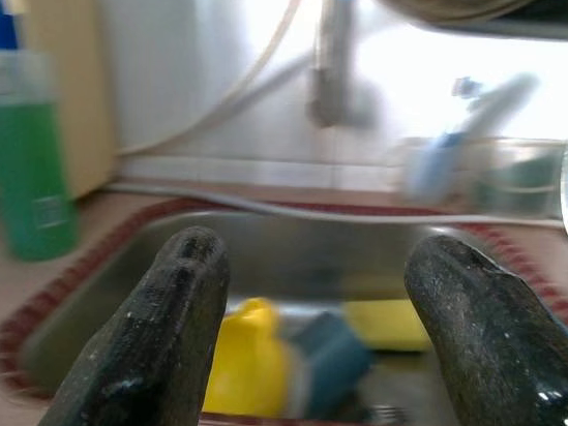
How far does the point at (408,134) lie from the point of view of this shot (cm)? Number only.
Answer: 55.2
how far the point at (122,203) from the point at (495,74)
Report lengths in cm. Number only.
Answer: 48.6
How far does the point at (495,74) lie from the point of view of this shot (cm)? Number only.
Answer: 51.6
